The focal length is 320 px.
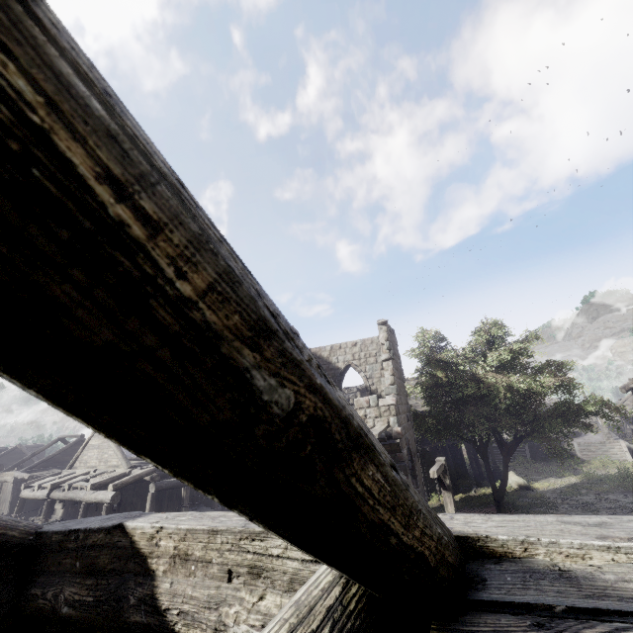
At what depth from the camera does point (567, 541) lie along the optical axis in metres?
1.49

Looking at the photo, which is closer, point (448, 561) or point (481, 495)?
point (448, 561)

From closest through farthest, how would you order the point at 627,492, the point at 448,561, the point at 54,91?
1. the point at 54,91
2. the point at 448,561
3. the point at 627,492

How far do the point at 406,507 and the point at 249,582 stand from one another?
6.27ft

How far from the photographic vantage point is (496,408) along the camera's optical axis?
1789cm

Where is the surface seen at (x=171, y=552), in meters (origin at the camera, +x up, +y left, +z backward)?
(-1.93, 1.19, -2.59)

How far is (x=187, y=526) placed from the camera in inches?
101

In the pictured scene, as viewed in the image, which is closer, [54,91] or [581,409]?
[54,91]

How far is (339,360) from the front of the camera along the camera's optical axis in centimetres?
1969

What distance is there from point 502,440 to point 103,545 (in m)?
20.4

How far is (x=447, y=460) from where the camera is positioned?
25359 millimetres

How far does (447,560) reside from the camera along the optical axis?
130 centimetres

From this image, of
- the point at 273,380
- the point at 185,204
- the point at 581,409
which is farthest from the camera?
the point at 581,409

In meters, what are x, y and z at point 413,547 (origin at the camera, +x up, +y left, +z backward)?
(-0.75, -0.32, -1.03)

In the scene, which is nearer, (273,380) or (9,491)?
(273,380)

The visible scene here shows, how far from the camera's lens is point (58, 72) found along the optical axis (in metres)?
0.37

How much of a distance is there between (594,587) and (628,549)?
33 cm

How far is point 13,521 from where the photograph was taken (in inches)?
138

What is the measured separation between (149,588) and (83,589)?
2.86 ft

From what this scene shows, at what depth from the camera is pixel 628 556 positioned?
1.39m

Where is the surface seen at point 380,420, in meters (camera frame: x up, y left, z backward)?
(-4.19, -2.56, -12.70)

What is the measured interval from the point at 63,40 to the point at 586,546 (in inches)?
93.1

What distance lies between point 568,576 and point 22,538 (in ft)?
16.2
